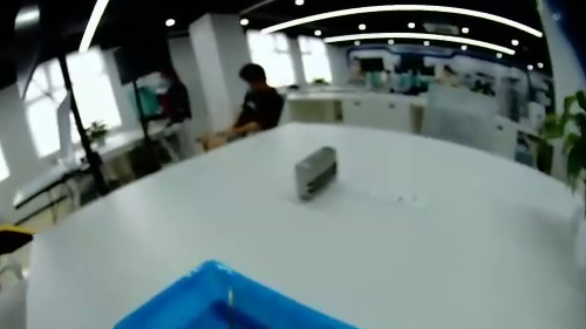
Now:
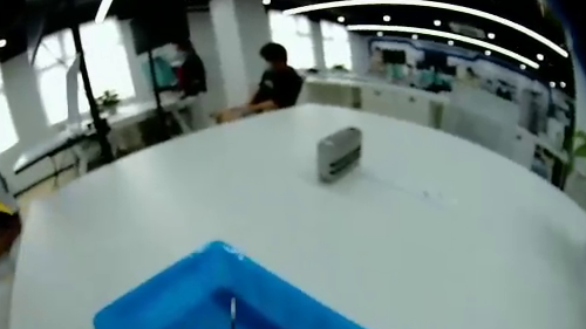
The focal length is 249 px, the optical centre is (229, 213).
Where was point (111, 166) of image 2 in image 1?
[107, 198]
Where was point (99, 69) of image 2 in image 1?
[86, 102]
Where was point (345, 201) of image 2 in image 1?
[323, 216]
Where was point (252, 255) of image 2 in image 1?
[242, 270]
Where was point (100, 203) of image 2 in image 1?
[100, 233]
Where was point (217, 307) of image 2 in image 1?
[216, 317]
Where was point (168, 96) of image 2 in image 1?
[154, 125]
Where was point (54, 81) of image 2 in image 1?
[42, 113]
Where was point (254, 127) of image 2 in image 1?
[238, 152]
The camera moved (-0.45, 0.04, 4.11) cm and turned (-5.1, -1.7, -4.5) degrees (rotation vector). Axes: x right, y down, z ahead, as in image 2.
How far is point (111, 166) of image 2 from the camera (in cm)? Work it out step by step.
In image 1: (107, 198)
Lens distortion: too large to triangulate
Depth ≈ 62.0 cm
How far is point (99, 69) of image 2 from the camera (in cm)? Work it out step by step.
In image 1: (86, 102)
Lens distortion: too large to triangulate
Depth ≈ 312.3 cm
